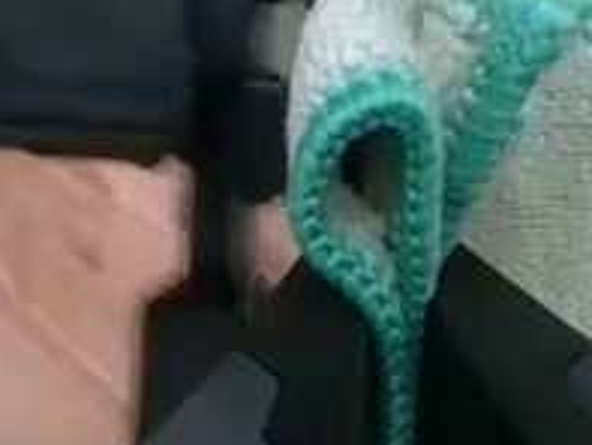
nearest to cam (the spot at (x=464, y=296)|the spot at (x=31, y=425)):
The spot at (x=464, y=296).
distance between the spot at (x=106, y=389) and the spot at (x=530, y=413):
395 mm.
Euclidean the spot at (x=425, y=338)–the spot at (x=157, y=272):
327 mm.
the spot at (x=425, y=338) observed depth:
86 mm.
